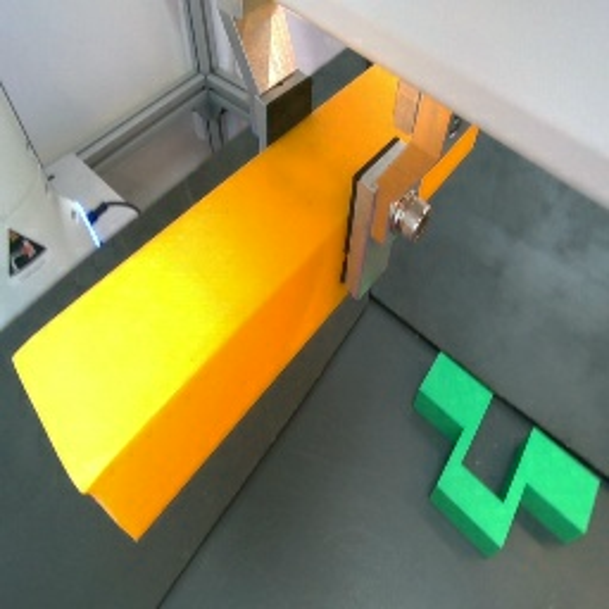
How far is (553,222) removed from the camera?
37.0 centimetres

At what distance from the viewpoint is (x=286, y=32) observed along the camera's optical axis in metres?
0.14

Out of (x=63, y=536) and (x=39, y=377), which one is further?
(x=63, y=536)

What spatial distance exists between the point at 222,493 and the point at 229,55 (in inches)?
26.97

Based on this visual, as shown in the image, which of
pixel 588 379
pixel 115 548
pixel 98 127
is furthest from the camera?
pixel 98 127

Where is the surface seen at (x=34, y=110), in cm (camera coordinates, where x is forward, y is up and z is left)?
(59.8, 23.9, 42.6)

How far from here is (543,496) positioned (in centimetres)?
32.8

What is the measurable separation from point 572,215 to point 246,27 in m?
0.37

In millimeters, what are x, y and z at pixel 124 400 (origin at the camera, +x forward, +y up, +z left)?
(96, -18, 45)

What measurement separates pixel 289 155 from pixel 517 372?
35.4 centimetres

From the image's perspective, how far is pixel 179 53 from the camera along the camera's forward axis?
0.78m

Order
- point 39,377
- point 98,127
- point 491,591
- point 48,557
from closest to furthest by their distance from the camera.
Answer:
1. point 39,377
2. point 48,557
3. point 491,591
4. point 98,127

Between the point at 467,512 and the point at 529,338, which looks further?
the point at 529,338

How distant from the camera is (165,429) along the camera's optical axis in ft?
0.33

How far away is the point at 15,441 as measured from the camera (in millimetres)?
258

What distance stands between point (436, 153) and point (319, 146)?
0.168ft

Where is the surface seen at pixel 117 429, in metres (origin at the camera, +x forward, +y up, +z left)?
(0.092, -0.023, 0.045)

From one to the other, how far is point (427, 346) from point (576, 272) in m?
0.16

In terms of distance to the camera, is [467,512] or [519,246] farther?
[519,246]

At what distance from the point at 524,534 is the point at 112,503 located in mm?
376

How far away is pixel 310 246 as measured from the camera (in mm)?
124

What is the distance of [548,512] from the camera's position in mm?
333

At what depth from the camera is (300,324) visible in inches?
5.51
